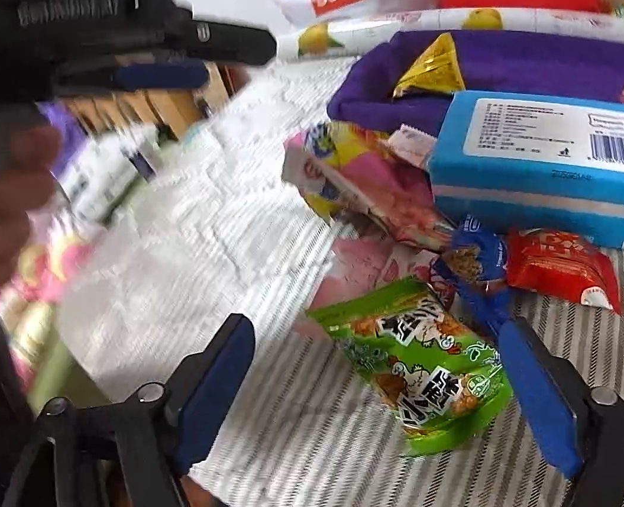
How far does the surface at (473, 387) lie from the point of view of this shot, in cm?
12.2 centimeters

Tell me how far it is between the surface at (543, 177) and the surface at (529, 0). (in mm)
357 millimeters

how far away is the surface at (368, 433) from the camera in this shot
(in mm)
169 millimeters

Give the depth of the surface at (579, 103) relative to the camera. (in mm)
177 millimeters

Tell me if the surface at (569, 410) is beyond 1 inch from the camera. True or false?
True

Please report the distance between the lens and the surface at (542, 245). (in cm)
16.6 centimeters

